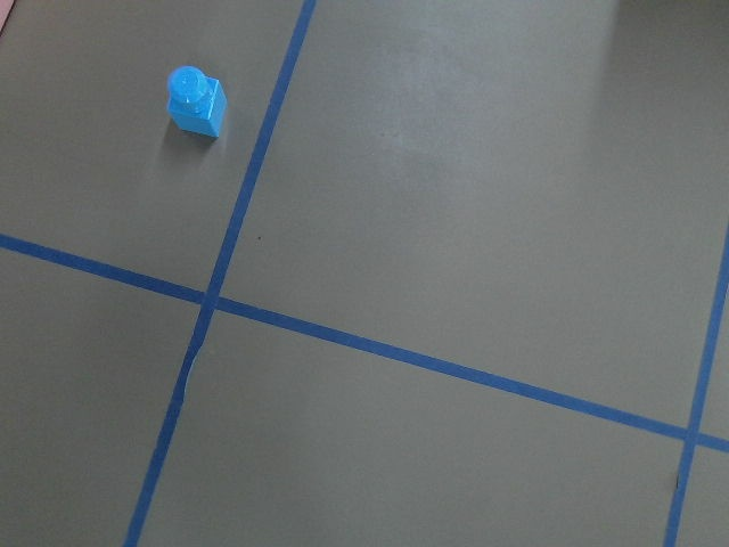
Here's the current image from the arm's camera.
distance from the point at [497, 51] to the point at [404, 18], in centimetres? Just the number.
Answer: 8.2
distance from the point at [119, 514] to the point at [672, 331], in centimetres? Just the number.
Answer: 45.3
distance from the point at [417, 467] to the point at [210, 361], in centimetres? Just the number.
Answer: 17.7
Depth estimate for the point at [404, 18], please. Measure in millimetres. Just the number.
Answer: 438
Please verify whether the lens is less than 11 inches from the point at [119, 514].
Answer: no
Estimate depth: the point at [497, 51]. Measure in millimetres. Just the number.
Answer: 444
